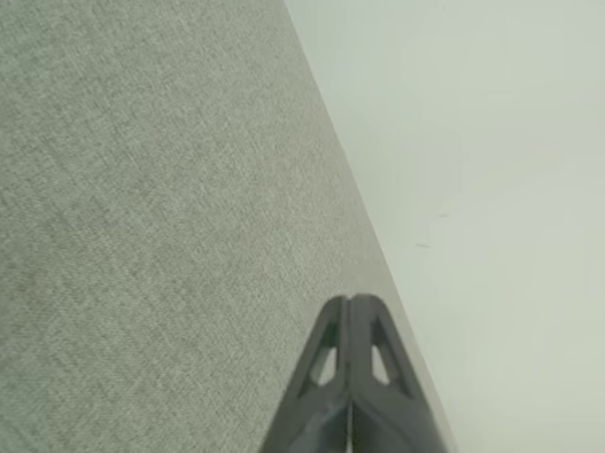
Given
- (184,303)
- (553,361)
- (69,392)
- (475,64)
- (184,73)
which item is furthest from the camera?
(553,361)

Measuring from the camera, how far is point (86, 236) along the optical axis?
19.3 cm

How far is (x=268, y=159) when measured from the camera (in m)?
0.362

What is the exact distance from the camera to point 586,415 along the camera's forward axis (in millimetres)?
733

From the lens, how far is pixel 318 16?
593mm

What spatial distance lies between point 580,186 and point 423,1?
0.861ft

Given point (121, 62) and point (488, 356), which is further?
point (488, 356)

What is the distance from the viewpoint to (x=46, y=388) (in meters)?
0.162

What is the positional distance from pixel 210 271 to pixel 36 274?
0.094 metres

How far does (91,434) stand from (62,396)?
0.016 meters

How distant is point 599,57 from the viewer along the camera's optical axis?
558mm

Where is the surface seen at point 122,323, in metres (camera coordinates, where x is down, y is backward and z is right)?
(0.034, -0.195, -0.062)

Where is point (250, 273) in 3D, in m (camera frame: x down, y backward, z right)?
(0.025, -0.291, -0.027)

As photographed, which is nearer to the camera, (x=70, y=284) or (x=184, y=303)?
(x=70, y=284)

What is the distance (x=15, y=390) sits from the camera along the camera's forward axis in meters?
0.154

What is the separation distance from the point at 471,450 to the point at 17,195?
2.591 ft

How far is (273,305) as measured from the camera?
30.3cm

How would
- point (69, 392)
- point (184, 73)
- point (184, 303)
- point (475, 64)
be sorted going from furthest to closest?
point (475, 64), point (184, 73), point (184, 303), point (69, 392)

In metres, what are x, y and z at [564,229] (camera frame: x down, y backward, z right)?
(0.004, -0.634, 0.305)

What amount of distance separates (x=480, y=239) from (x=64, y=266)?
558 millimetres

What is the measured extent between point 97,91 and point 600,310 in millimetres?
650

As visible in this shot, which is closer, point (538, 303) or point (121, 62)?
point (121, 62)

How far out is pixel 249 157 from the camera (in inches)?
13.23
